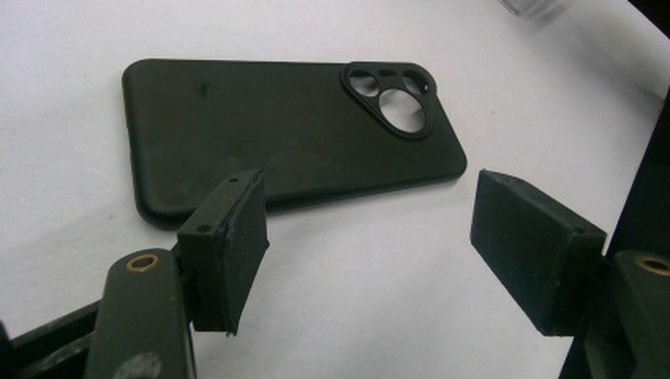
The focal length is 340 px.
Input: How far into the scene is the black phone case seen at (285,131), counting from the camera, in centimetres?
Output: 15.7cm
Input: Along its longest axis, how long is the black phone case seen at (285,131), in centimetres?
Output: 16.1cm
